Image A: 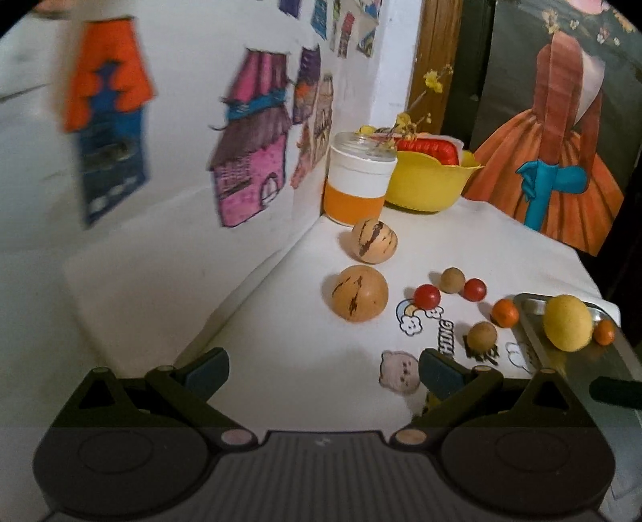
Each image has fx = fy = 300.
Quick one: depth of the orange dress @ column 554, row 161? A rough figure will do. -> approximately 609 millimetres
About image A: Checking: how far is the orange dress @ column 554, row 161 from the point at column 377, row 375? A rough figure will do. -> approximately 845 millimetres
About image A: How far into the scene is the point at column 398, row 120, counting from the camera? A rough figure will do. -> approximately 335 millimetres
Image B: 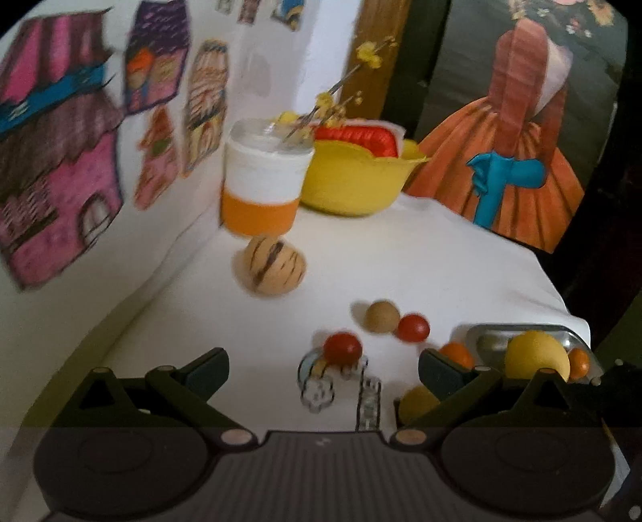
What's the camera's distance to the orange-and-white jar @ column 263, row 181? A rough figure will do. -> approximately 249 millimetres
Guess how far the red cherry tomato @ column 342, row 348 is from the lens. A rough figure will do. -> approximately 186 millimetres
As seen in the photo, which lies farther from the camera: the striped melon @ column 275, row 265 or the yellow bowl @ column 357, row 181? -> the yellow bowl
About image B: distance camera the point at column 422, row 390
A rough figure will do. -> approximately 165 millimetres
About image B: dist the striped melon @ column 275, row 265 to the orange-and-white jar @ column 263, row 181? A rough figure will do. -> approximately 90 millimetres
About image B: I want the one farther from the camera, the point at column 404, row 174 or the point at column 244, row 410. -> the point at column 404, row 174
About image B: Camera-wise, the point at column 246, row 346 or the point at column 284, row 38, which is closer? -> the point at column 246, row 346
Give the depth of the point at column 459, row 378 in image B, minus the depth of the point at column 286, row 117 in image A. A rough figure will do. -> -87 millimetres
